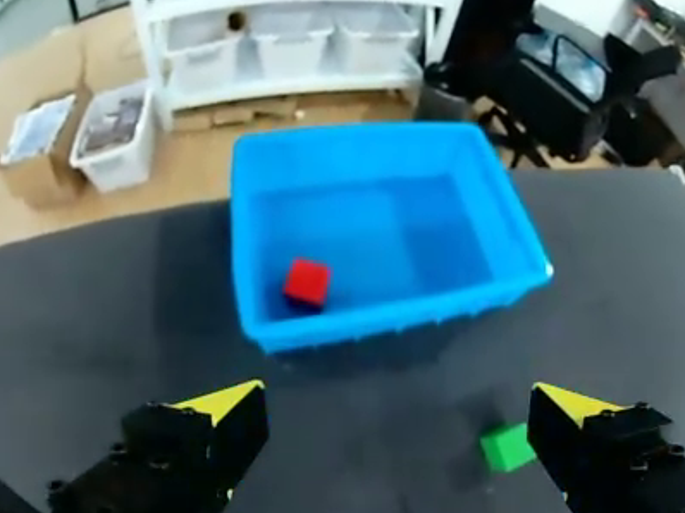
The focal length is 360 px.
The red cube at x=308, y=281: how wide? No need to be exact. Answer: 3 centimetres
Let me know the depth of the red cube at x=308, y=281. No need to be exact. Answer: 26 centimetres
